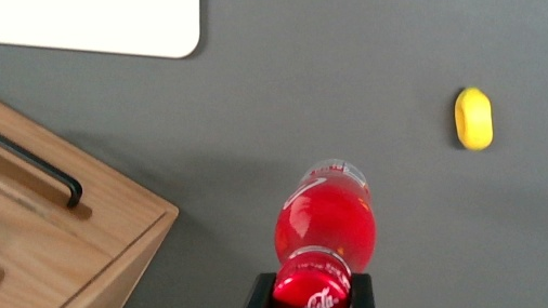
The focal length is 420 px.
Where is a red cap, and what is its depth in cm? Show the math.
Location: (311, 295)
Endpoints: (273, 293), (349, 295)
Apparent size = sqrt((349 - 273)**2 + (295 - 293)**2) = 76 px
True size ~ 2.4 cm
Depth = focal length * true size / apparent size = 420 * 2.4 / 76 = 13.3 cm
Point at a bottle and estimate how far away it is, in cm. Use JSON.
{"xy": [325, 224], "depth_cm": 18.1}
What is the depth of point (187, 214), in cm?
63.3
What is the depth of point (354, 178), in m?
0.245
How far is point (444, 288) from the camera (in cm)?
66.4
